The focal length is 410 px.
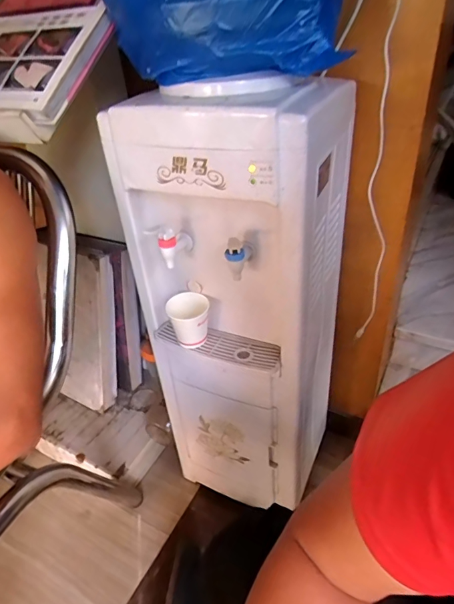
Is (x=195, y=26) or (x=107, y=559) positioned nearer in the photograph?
(x=195, y=26)

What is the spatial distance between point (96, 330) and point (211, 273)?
481 mm

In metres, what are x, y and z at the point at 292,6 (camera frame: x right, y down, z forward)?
(0.065, -0.291, 0.401)

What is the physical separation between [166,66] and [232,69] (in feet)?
0.246

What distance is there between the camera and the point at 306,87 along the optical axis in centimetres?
53.1

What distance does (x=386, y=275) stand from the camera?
812mm

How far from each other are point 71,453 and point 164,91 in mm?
858

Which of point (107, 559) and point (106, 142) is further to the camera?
point (107, 559)

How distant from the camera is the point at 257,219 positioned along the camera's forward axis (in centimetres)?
53.9

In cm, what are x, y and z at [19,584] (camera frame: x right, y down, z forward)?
(-43.5, 59.1, 85.5)

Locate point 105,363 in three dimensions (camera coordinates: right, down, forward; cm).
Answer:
(-30.7, 15.6, 103.0)

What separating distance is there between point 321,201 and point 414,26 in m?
0.273

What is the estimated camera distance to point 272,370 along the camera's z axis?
2.078 ft

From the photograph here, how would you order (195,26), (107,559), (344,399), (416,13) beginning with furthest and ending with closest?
(344,399) → (107,559) → (416,13) → (195,26)

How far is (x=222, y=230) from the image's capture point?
581 millimetres

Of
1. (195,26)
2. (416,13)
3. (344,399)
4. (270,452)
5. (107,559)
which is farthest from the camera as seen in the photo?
(344,399)

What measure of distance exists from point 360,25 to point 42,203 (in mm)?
607

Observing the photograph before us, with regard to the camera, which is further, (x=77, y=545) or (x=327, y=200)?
(x=77, y=545)

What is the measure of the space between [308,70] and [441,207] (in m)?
1.637

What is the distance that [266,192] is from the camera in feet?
1.543

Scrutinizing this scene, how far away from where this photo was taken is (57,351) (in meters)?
0.559

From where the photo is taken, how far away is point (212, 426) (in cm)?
79.7

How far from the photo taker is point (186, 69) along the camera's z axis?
46.0cm
